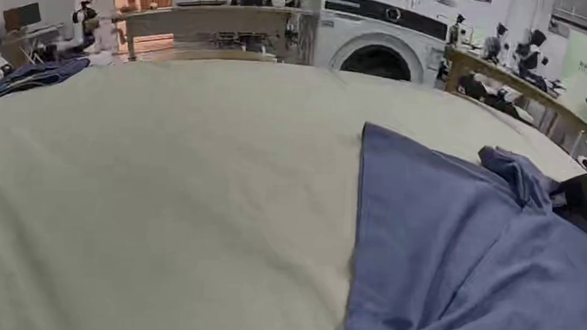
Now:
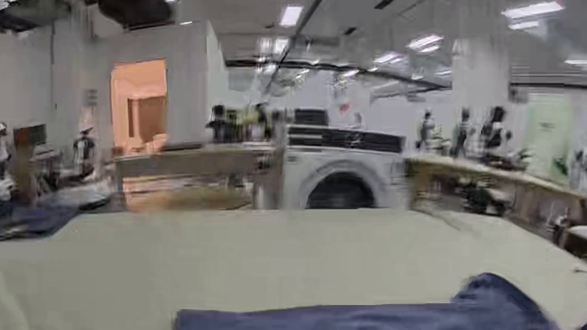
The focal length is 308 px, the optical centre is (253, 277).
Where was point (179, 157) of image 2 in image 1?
[199, 12]
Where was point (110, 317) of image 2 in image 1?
[154, 133]
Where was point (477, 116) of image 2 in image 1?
[514, 35]
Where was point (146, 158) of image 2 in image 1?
[162, 13]
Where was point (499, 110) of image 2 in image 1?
[539, 34]
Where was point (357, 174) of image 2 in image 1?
[395, 51]
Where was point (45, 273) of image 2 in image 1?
[62, 108]
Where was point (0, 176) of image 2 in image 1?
out of view
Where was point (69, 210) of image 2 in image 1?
[80, 61]
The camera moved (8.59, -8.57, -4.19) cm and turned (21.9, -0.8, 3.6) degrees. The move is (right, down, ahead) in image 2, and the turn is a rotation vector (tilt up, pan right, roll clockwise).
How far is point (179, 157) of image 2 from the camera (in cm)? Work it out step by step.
In image 1: (199, 12)
Lens distortion: too large to triangulate
Depth ≈ 133.6 cm
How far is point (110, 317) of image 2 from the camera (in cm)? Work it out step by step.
In image 1: (154, 133)
Lens distortion: too large to triangulate
Depth ≈ 41.0 cm
